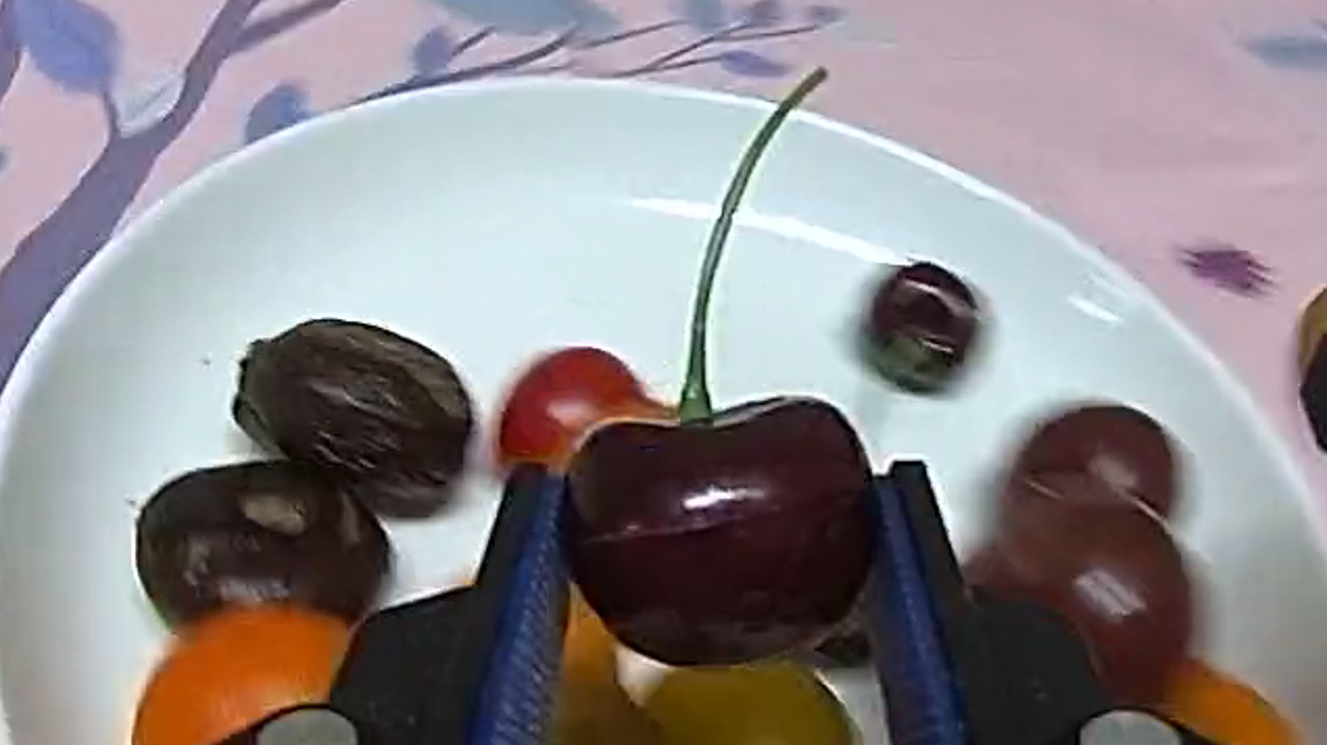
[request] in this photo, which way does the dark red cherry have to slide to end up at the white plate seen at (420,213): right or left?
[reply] Left
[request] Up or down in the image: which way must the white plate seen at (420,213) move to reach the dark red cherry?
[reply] Down
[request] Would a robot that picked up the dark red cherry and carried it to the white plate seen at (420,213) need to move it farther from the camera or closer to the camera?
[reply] Farther
